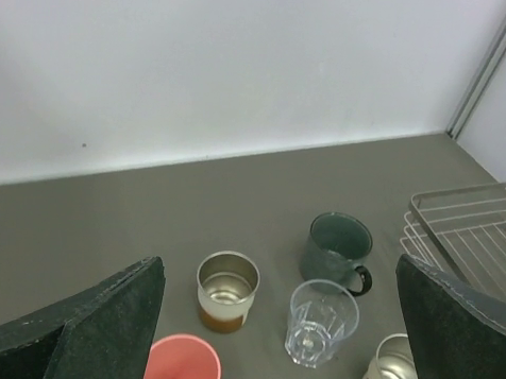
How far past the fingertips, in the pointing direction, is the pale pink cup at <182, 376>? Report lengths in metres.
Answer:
0.077 metres
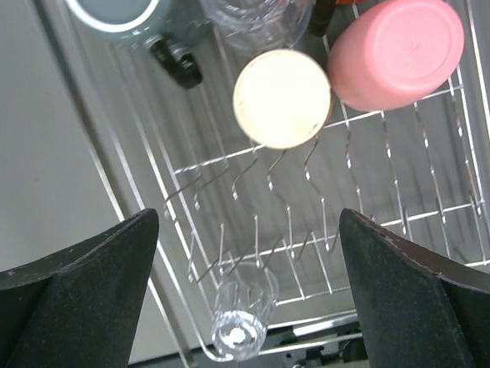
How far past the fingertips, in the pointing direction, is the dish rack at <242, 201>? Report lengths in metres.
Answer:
0.123 metres
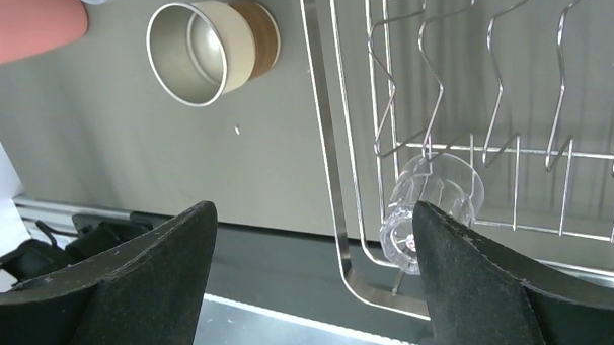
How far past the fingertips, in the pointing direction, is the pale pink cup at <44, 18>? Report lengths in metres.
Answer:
0.282 metres
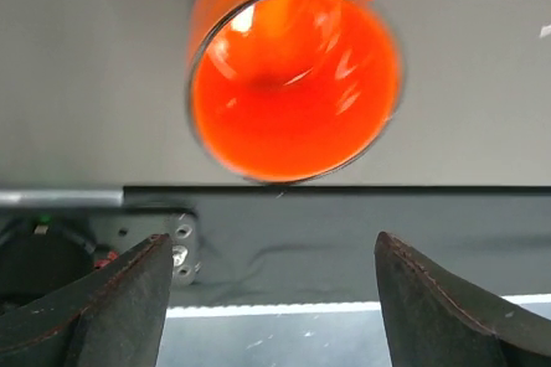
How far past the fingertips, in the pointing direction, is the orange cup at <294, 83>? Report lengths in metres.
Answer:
0.137 metres
